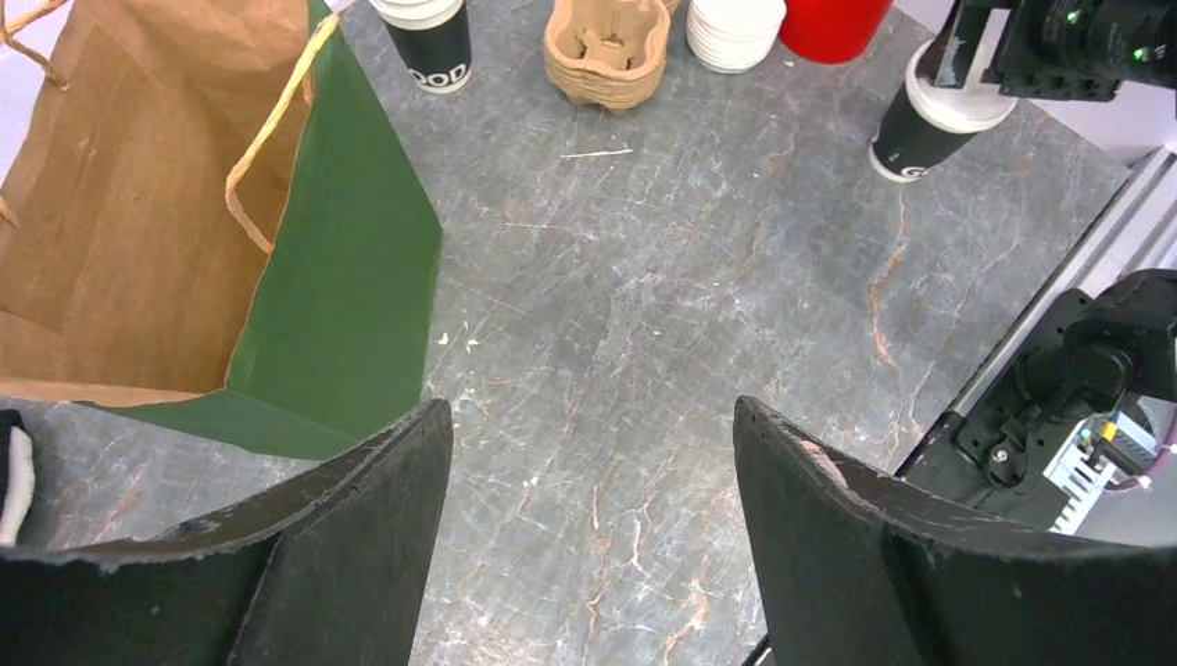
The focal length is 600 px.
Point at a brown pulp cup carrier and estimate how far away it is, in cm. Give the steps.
Pixel: (607, 35)
Opposite edges: (544, 56), (665, 56)
Apparent size = 665 - 544 = 121 px
Physical size ~ 10.5 cm
Distance from the camera = focal length * physical size / apparent size = 600 * 10.5 / 121 = 52.1 cm
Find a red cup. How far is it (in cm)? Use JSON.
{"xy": [832, 27], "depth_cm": 58.5}
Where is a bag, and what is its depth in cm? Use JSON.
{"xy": [247, 340], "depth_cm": 23.8}
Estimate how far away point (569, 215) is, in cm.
56.0
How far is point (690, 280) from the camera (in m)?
0.54
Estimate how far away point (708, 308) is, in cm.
53.6
